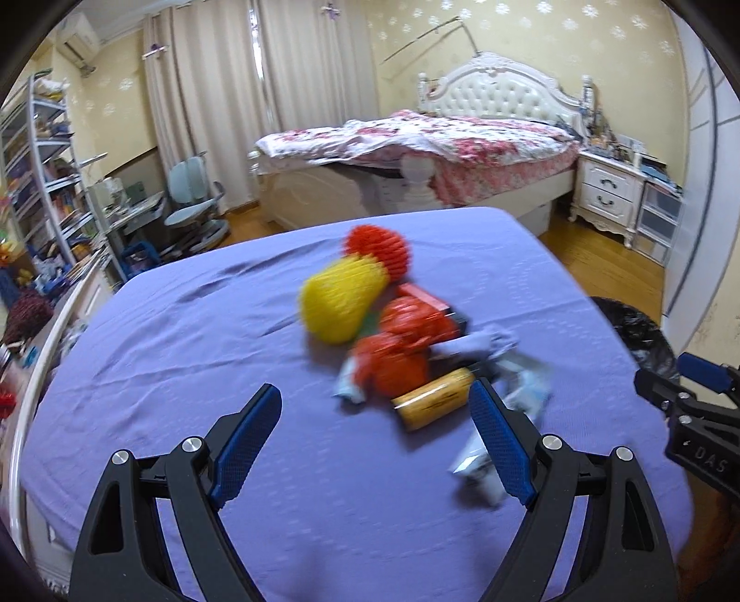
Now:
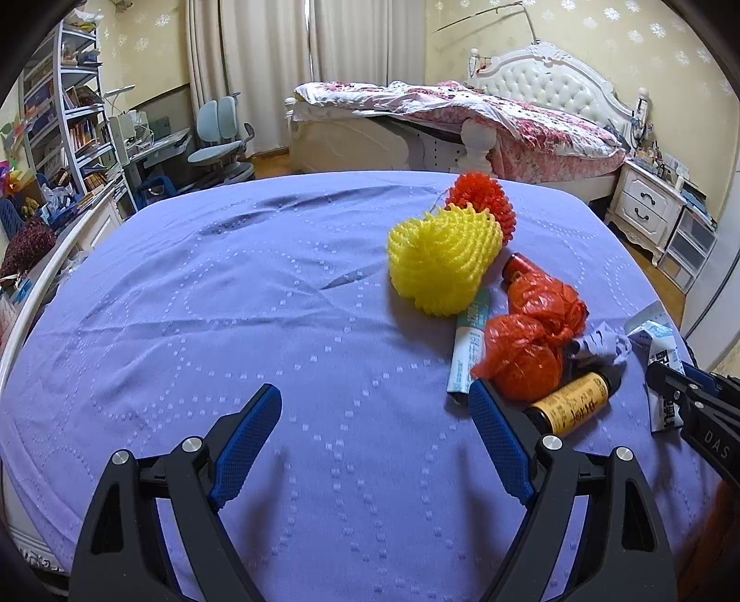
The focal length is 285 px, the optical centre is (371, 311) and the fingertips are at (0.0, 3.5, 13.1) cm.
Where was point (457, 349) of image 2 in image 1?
[345, 366]
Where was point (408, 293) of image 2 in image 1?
[314, 331]
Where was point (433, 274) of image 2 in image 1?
[322, 315]
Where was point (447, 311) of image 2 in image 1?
[339, 339]
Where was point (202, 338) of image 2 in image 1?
[184, 380]
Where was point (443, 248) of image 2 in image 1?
[322, 296]
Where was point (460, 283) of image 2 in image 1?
[337, 318]
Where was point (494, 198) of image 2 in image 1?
[378, 244]
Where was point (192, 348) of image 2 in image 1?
[178, 387]
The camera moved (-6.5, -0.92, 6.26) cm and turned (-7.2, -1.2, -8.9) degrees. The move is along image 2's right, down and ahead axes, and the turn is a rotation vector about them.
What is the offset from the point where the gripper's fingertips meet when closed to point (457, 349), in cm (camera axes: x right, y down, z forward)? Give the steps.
In image 1: (345, 366)
Lens distortion: small
With the camera's turn undone = (345, 366) rotated by (7.2, 1.2, 8.9) degrees = (346, 325)
Disparity in x = 346 − 457 = -111 px
Pixels from centre = 346 − 371 = -25 px
Depth = (focal length × move right − pixels from centre × move ahead) ÷ disparity = (285 × (-6.5) − (-25) × 6.26) ÷ (-111) = (-1852.5 − (-156.5)) ÷ (-111) = -1696 ÷ (-111) = 15.3 cm
Right of the camera ≈ 4.8 cm
Down from the camera ≈ 2.1 cm
Offset = (right, down, depth) − fingertips = (4.8, 2.1, 15.3) − (0.0, 3.5, 13.1) = (4.8, -1.4, 2.2) cm
Between the fingers? no
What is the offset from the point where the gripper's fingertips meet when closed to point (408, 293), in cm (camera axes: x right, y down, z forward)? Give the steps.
In image 1: (314, 331)
Lens distortion: small
With the camera's turn undone = (314, 331) rotated by (7.2, 1.2, 8.9) degrees = (320, 287)
Disparity in x = 320 − 408 = -88 px
Pixels from centre = 320 − 371 = -51 px
Depth = (focal length × move right − pixels from centre × move ahead) ÷ disparity = (285 × (-6.5) − (-51) × 6.26) ÷ (-88) = (-1852.5 − (-319.26)) ÷ (-88) = -1533.24 ÷ (-88) = 17.4 cm
Right of the camera = (x − centre x) × depth ÷ focal length = (408 − 371) × 17.4 ÷ 285 = 2.3 cm
Down from the camera = (y − centre y) × depth ÷ focal length = (293 − 311) × 17.4 ÷ 285 = -1.1 cm
Offset = (right, down, depth) − fingertips = (2.3, -1.1, 17.4) − (0.0, 3.5, 13.1) = (2.3, -4.6, 4.3) cm
Between the fingers? no
